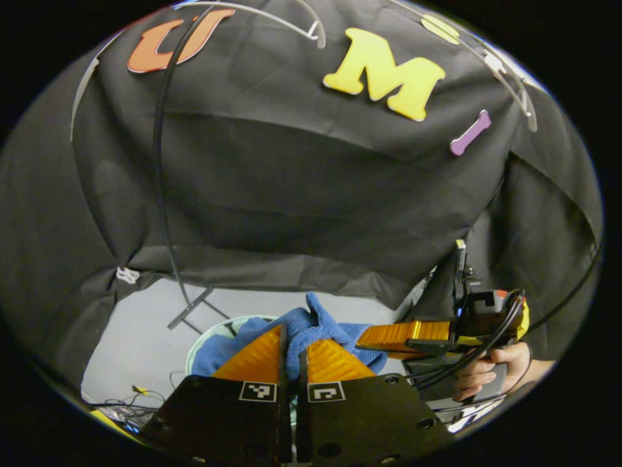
1. Looking at this photo, what's the depth of the spot at pixel 323,266?
[A] 91.6 centimeters [B] 64.1 centimeters [C] 131.0 centimeters
A
2. which one closer to camera, the spot at pixel 229,287 or the spot at pixel 305,251?
[A] the spot at pixel 229,287 [B] the spot at pixel 305,251
B
3. Estimate the distance between the camera and the spot at pixel 245,373.
[A] 14.6 centimeters [B] 7.2 centimeters [C] 3.6 centimeters [D] 29.5 centimeters
B
4. Depth ordering question: the spot at pixel 132,259 in front of the spot at pixel 332,178 relative to the camera?
[A] Yes [B] No
B
5. Depth estimate for the spot at pixel 131,243, please.
[A] 125.3 centimeters [B] 513.7 centimeters [C] 61.9 centimeters [D] 253.7 centimeters
C
6. Estimate the real-world distance between the spot at pixel 131,243 and the spot at pixel 332,178.
[A] 17.2 centimeters [B] 82.9 centimeters [C] 181.9 centimeters [D] 37.7 centimeters
B
7. Next, the distance between the spot at pixel 245,373 and the spot at pixel 229,287.
[A] 171.0 centimeters [B] 33.4 centimeters [C] 57.5 centimeters [D] 99.2 centimeters
D
